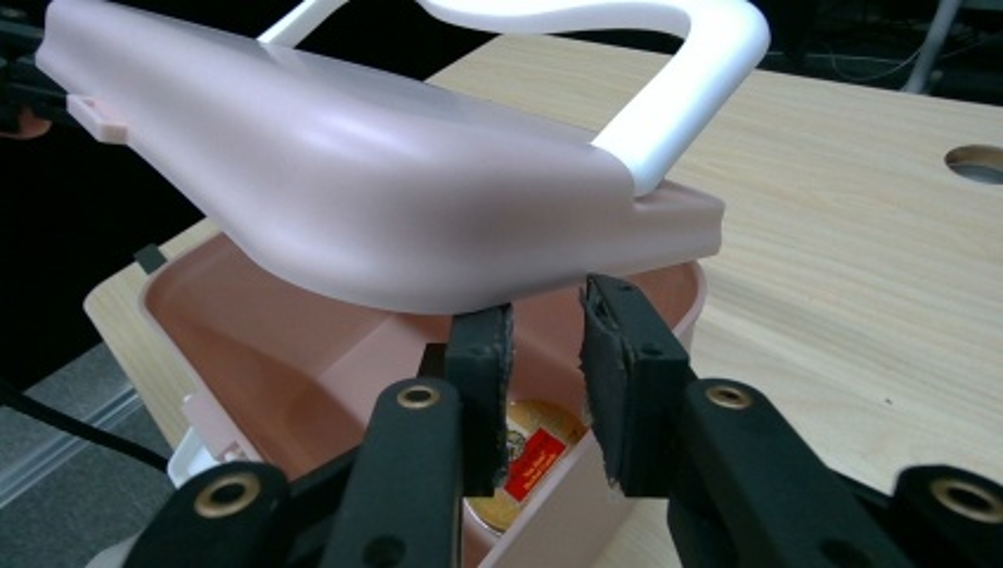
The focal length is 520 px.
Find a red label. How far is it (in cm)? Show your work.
Position in the image: (545, 448)
Edge pixels: (509, 493), (552, 437)
Size in the image = √((552 - 509)² + (493 - 437)²) = 71 px
Physical size ≈ 3.4 cm
Distance = focal length · physical size / size in the image = 520 · 3.4 / 71 = 24.9 cm
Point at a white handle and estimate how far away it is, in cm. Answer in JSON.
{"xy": [649, 133], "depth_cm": 10.5}
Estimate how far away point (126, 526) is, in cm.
100.0
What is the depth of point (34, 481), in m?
1.114
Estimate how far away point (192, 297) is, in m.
0.256
